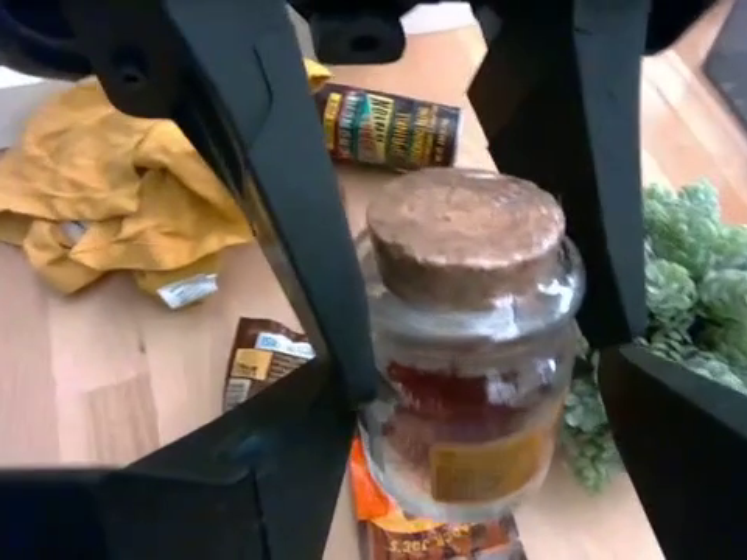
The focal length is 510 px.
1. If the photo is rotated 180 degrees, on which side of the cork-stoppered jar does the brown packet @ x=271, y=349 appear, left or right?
right
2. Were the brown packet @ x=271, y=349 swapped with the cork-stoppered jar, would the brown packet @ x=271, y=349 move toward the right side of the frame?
yes
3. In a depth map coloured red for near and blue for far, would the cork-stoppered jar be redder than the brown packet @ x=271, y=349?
yes
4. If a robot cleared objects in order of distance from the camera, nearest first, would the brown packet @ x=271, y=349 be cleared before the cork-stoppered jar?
no
